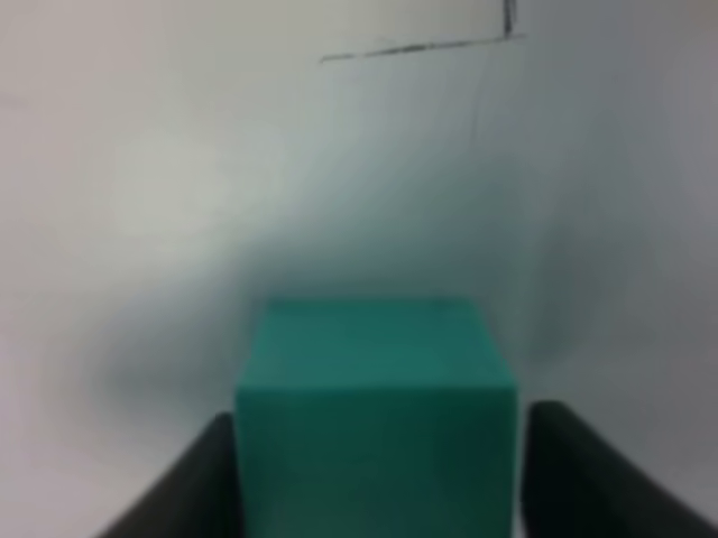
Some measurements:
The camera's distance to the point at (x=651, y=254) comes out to 12.3 cm.
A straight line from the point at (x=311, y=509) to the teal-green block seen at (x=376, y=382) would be 2.2 cm long.
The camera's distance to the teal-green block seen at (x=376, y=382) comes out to 9.8 cm.
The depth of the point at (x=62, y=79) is 11.3 cm.
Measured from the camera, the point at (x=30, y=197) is 11.7 cm away.
